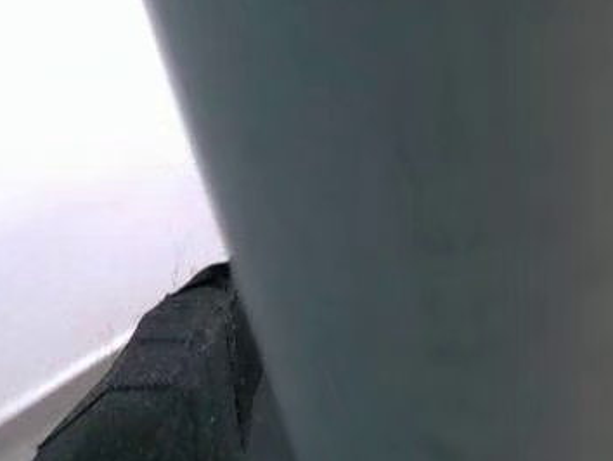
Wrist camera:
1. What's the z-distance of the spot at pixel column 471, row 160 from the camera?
5.0 centimeters
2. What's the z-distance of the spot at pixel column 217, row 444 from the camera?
7.7 centimeters
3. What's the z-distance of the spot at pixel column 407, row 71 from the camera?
4.9 centimeters
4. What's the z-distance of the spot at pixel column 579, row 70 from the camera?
4.8 centimeters
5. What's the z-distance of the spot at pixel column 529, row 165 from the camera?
5.0 centimeters
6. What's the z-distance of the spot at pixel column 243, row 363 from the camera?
8.3 centimeters
